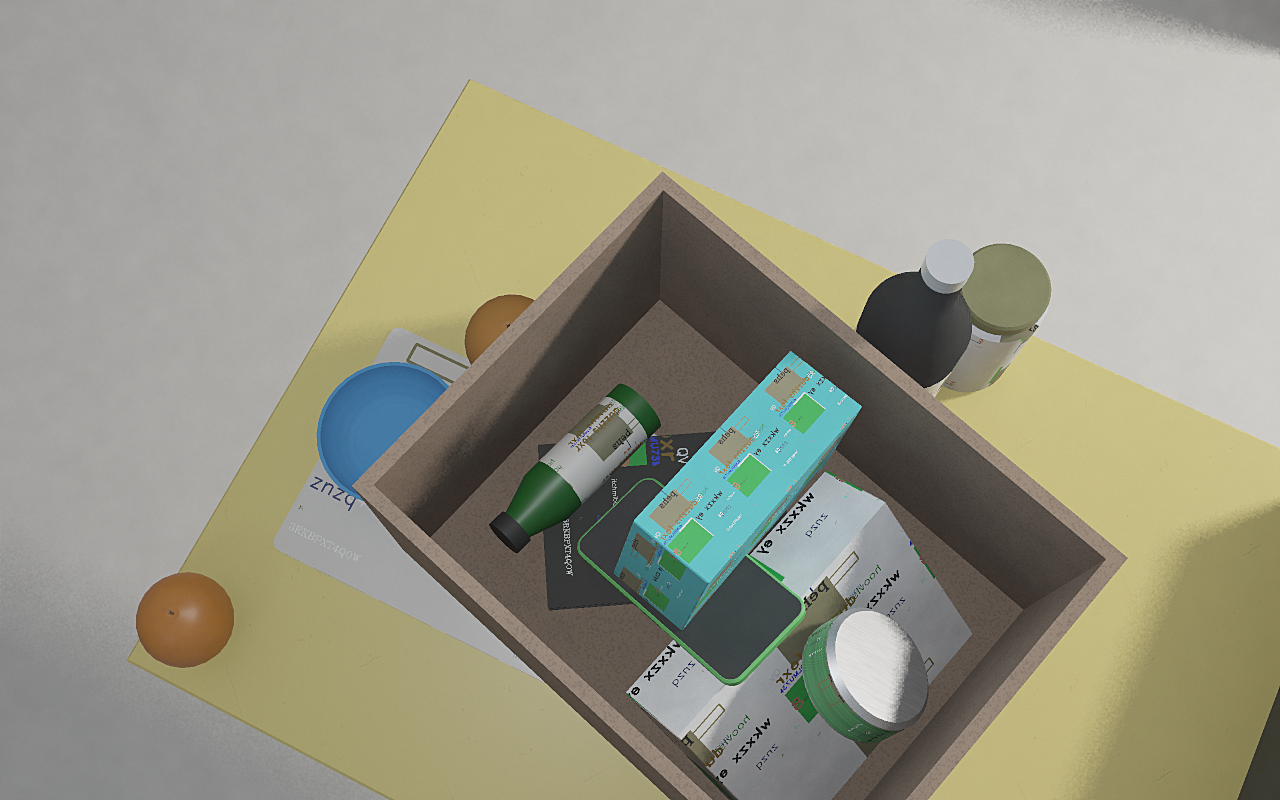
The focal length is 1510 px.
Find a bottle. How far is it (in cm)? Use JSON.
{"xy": [577, 466], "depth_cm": 110.2}
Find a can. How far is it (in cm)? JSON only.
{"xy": [865, 675], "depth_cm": 98.1}
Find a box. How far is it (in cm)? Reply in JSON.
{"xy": [772, 705], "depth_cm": 102.4}
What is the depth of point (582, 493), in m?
1.106
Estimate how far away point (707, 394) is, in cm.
122.1
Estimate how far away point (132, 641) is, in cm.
180.6
